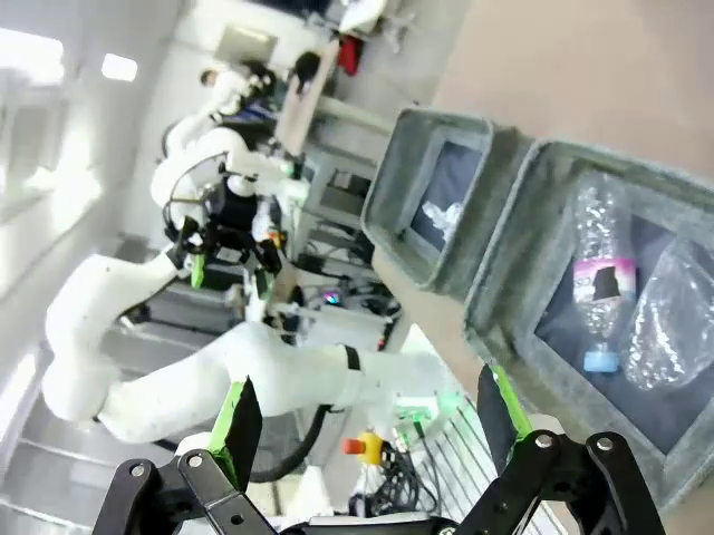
(1) nearer the camera? pixel (337, 217) or pixel (334, 312)
Solution: pixel (337, 217)
(2) I want to know how far pixel (567, 285) is from the camera. Roughly is fine.
Solution: around 37 centimeters
(3) Looking at this photo, what's the depth of pixel (126, 44)? Roughly is fine.
Solution: around 307 centimeters
(4) So how far is pixel (567, 285) from pixel (175, 496)? Roughly is fine.
Solution: around 39 centimeters
(5) How far from pixel (619, 484) is pixel (334, 312)? Roughly is fine.
Solution: around 249 centimeters
(6) Find the depth of pixel (196, 390). Roughly is fine.
Solution: around 61 centimeters
(7) Work out how far pixel (175, 496) is from the camera's viewpoint. Roughly is fine.
Solution: around 9 centimeters
